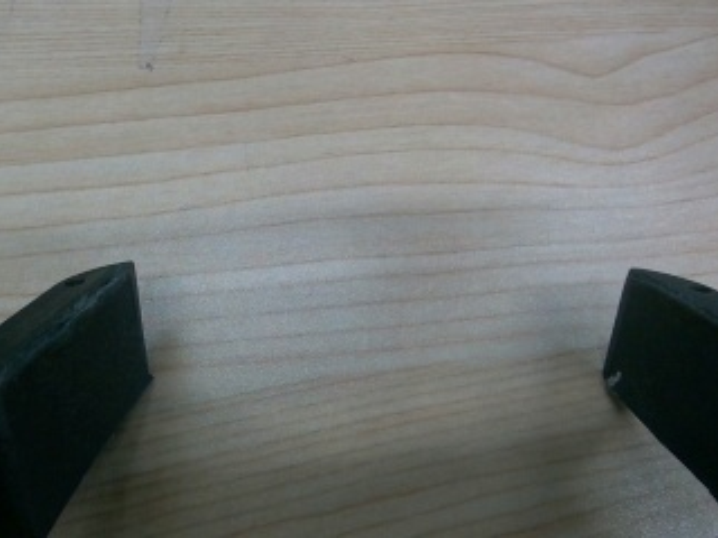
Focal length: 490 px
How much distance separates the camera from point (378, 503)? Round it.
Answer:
9 centimetres.
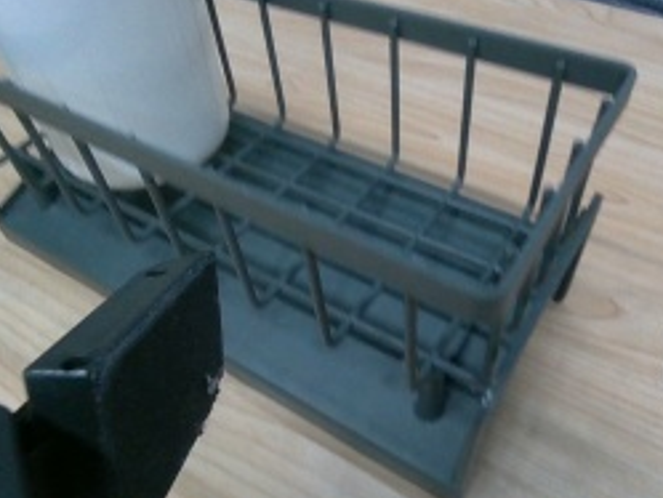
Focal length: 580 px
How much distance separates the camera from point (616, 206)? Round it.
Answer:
25 centimetres.
